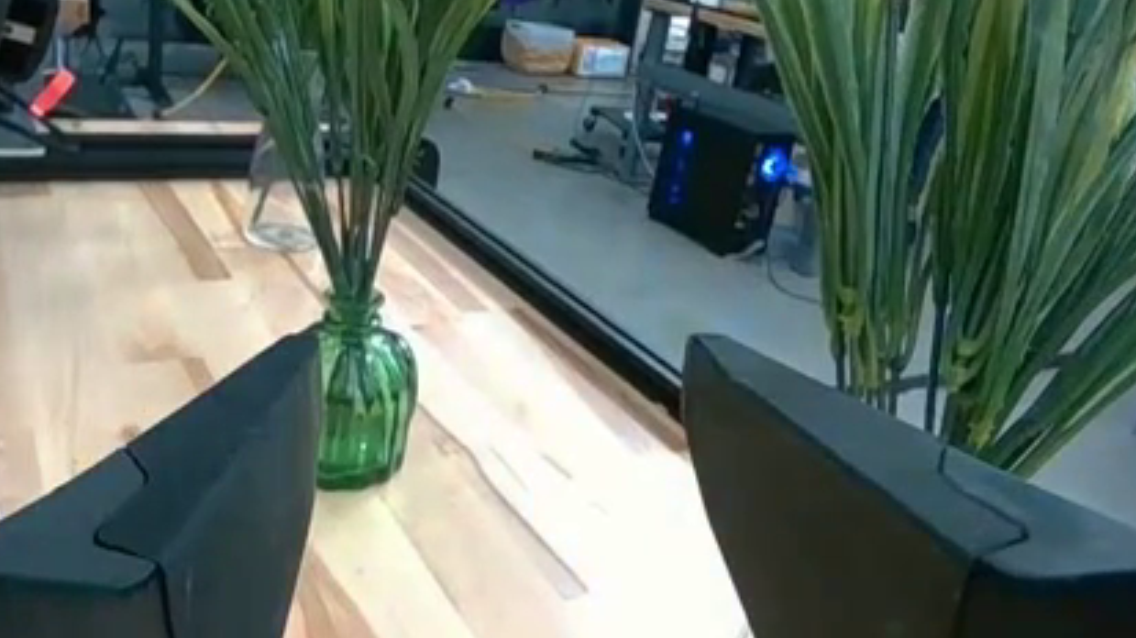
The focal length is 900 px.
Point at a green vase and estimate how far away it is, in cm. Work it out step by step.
Position in the image: (369, 361)
Endpoints: (366, 486), (369, 296)
Apparent size = sqrt((369 - 366)**2 + (486 - 296)**2) = 190 px
Actual size ~ 8.2 cm
Depth = focal length * actual size / apparent size = 900 * 8.2 / 190 = 38.8 cm
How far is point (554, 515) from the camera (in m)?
0.40
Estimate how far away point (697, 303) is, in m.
2.85
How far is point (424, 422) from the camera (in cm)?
45.5
